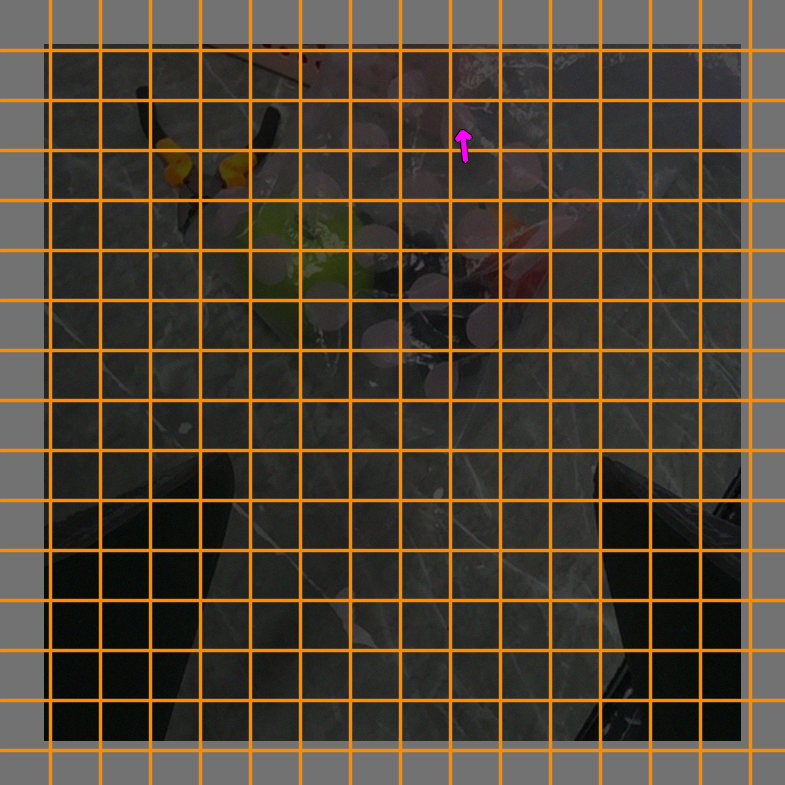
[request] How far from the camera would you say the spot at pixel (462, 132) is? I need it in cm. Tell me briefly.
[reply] The spot at pixel (462, 132) sits about 32.6 cm away.
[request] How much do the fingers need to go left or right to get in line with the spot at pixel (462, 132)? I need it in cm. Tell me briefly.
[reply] Just about 1.7 cm right.
